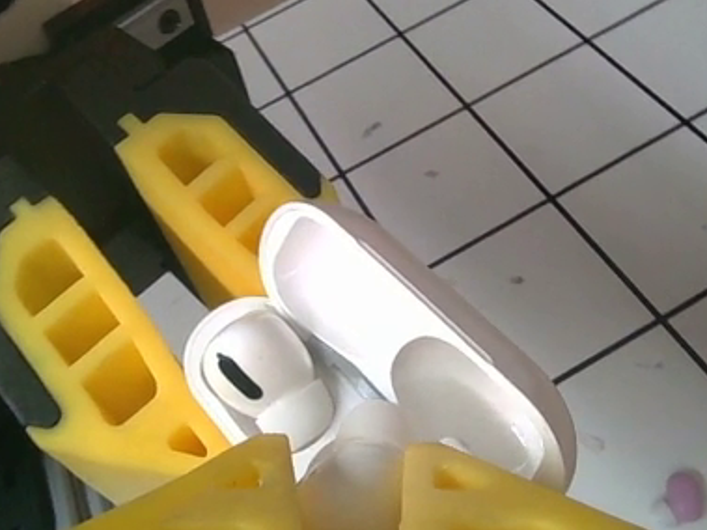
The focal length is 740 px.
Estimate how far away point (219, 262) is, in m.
0.127
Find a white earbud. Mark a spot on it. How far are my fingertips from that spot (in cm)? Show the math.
Where the fingertips would meet: at (353, 485), depth ≈ 9.3 cm
White earbud: at (256, 364), depth ≈ 11.1 cm
Ahead = object depth - fingertip depth = 11.1 - 9.3 = 1.8 cm
Right of the fingertips ≈ -1.4 cm
Down from the fingertips ≈ -1.2 cm
Total distance = √(ahead² + right² + down²) = √(1.8² + (-1.4)² + (-1.2)²) = 2.6 cm
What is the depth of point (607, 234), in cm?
43.0
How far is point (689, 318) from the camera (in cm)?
38.8
